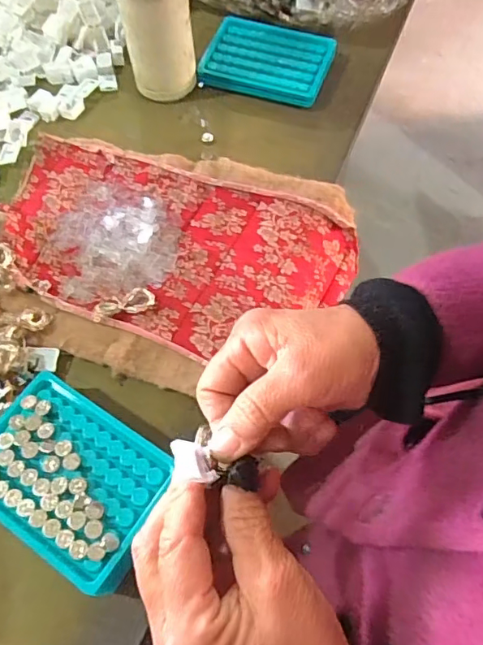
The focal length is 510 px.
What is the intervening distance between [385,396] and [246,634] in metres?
0.147

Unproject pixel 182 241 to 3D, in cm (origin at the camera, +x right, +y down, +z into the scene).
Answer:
(-5.4, -7.2, 46.6)

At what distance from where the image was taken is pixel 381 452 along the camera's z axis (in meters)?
0.410

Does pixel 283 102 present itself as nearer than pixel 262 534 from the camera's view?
No

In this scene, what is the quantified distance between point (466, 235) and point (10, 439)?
1.307 metres

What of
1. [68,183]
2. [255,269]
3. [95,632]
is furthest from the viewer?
[68,183]

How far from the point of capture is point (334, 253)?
47.8cm

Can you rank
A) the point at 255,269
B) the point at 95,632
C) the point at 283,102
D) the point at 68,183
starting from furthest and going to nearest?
the point at 283,102
the point at 68,183
the point at 255,269
the point at 95,632

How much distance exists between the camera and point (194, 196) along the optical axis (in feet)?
1.599

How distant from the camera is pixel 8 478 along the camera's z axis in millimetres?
340

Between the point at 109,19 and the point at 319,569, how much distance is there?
0.629 metres

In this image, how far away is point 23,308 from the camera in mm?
431

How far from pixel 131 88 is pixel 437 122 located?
47.27 inches

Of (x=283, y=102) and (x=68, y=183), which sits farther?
(x=283, y=102)

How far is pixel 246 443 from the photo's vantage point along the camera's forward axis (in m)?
0.262

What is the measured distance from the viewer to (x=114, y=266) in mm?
453

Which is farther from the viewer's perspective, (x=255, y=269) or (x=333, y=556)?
(x=255, y=269)

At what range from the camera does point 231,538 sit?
0.244 meters

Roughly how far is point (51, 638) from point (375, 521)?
0.223 m

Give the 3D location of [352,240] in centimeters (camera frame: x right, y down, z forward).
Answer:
(10.4, -7.6, 48.6)

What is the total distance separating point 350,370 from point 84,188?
35.4 centimetres

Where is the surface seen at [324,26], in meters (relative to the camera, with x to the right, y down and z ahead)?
(0.093, -0.333, 0.588)

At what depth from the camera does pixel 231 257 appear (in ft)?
1.493
